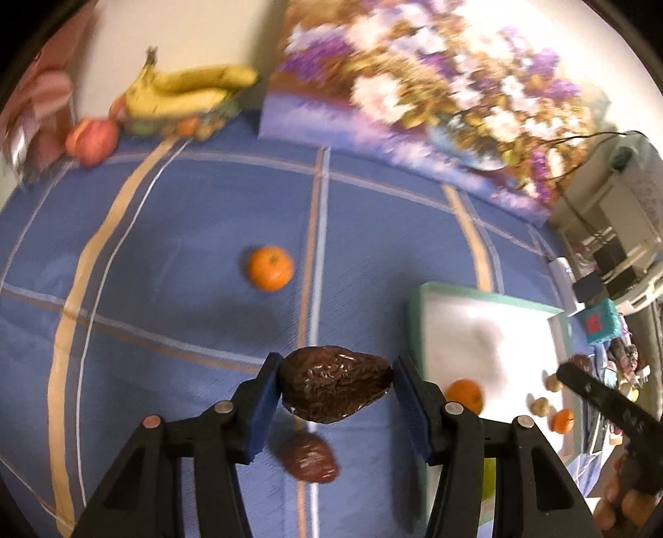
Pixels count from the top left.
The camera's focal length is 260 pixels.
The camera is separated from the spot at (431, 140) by 12.1 inches.
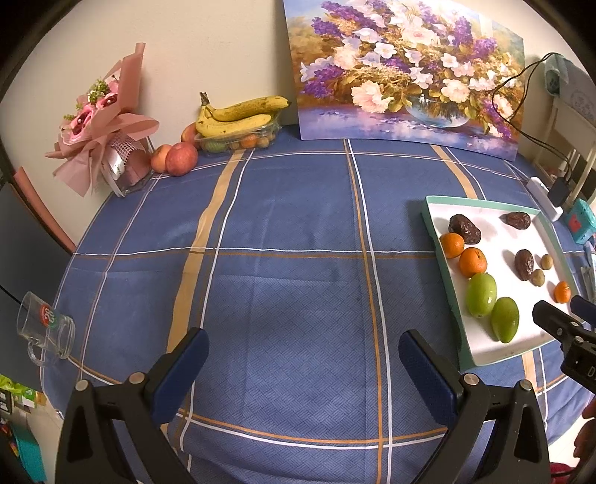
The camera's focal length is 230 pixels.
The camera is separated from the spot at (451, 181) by 12.7 inches.
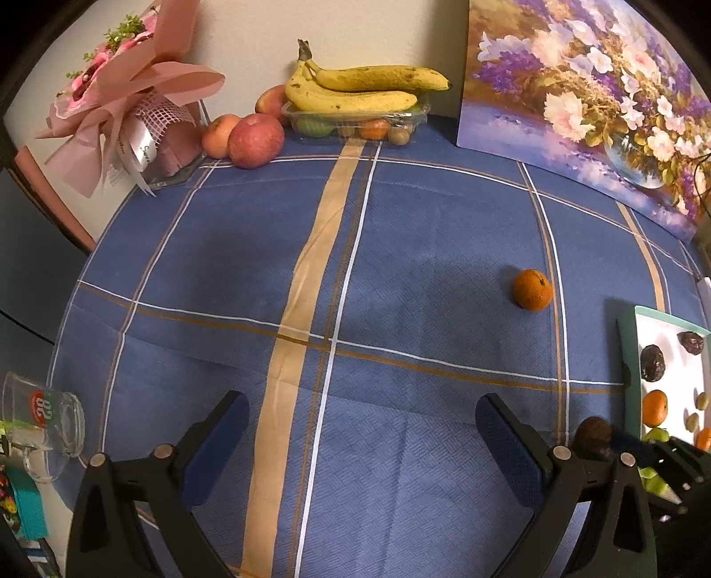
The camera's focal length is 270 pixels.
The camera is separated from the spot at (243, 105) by 12.7 inches.
